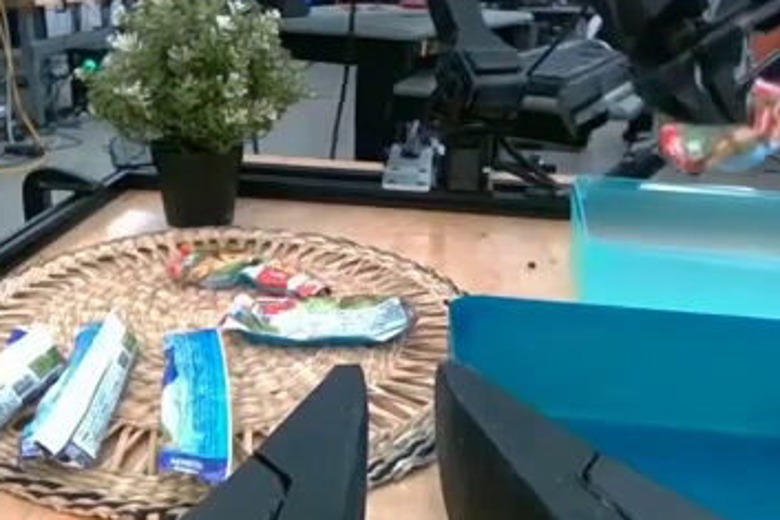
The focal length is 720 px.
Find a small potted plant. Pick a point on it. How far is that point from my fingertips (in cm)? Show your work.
Where the fingertips would meet: pixel (395, 385), depth ≈ 11.0 cm
Small potted plant: pixel (197, 82), depth ≈ 58.8 cm
Forward = object depth − fingertip depth = 58.8 − 11.0 = 47.8 cm
Right of the fingertips ≈ -11.8 cm
Down from the fingertips ≈ -16.4 cm
Straight-line distance = √(forward² + right² + down²) = √(47.8² + (-11.8)² + (-16.4)²) = 51.9 cm
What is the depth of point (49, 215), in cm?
66.7
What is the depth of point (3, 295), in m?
0.526
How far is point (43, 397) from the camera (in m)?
0.400
